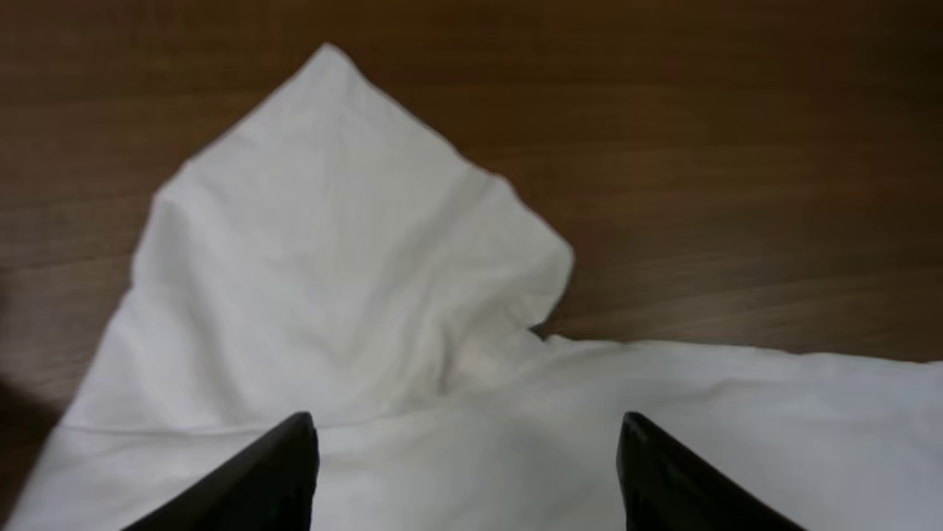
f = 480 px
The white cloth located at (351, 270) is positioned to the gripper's left.
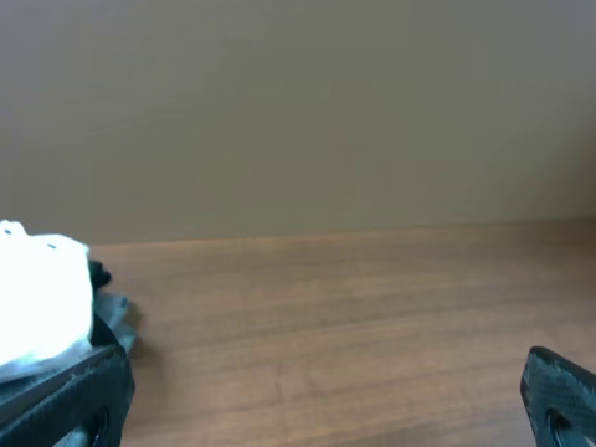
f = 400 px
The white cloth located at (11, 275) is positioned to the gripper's left.
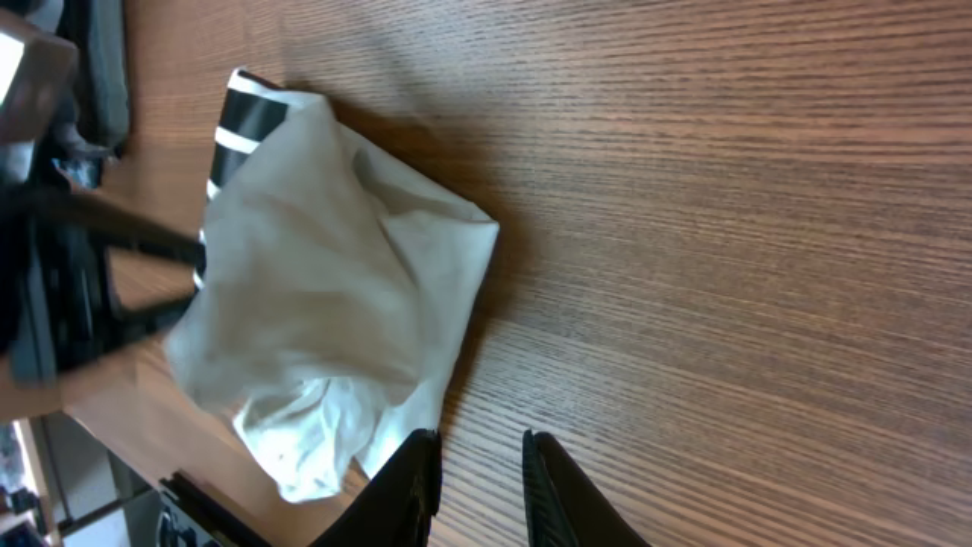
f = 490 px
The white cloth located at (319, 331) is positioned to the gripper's left.
